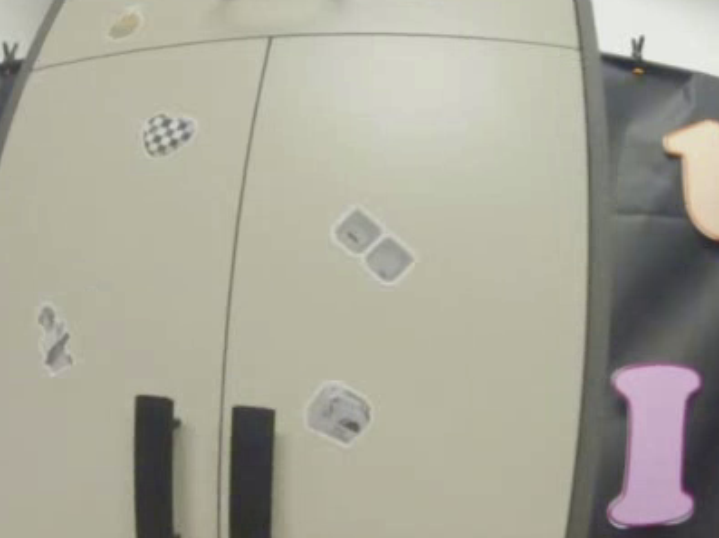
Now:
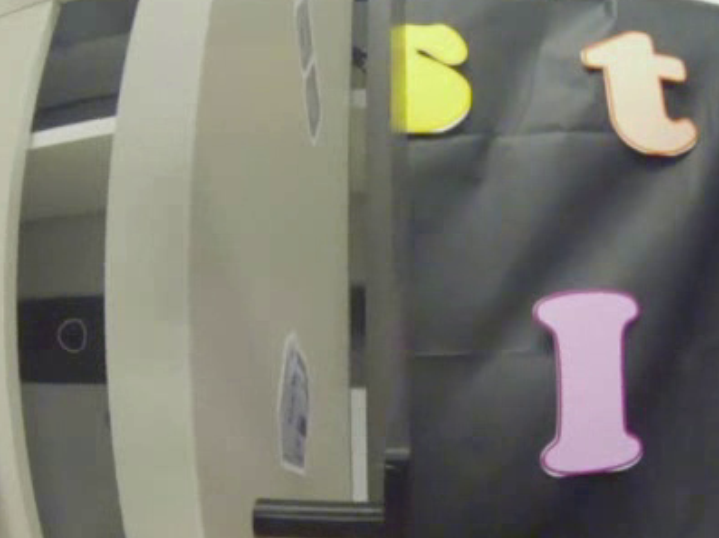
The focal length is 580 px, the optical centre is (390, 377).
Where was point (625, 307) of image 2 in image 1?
[690, 379]
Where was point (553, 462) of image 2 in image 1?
[618, 515]
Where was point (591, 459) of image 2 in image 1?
[650, 513]
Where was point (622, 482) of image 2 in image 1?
[672, 536]
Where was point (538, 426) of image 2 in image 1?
[609, 483]
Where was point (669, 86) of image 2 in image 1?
out of view
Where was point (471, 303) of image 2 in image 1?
hidden
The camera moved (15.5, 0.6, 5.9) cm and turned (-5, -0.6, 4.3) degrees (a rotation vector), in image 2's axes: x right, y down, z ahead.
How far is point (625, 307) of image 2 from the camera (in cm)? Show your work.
Match in image 1: (690, 379)
Lens distortion: too large to triangulate
Estimated depth ≈ 83.3 cm
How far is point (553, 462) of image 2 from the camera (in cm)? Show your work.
Match in image 1: (618, 515)
Lens distortion: too large to triangulate
Estimated depth ≈ 86.0 cm
